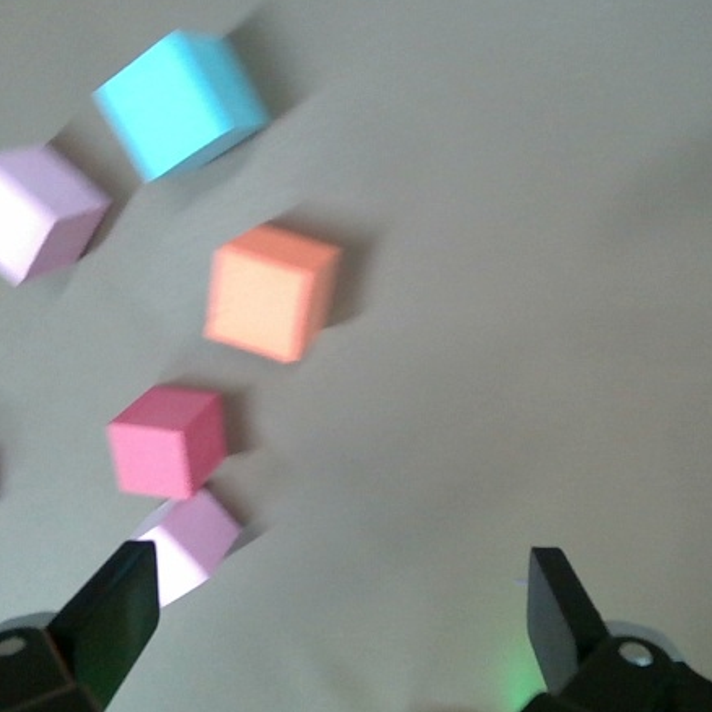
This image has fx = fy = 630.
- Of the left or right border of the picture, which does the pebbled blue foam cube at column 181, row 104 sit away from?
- Right
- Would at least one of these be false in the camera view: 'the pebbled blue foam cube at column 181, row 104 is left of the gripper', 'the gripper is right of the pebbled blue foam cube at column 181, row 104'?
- No
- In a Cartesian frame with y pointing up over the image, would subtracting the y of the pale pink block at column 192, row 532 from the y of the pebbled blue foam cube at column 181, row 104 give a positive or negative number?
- Positive
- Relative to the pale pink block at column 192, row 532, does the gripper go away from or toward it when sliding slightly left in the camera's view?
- Toward
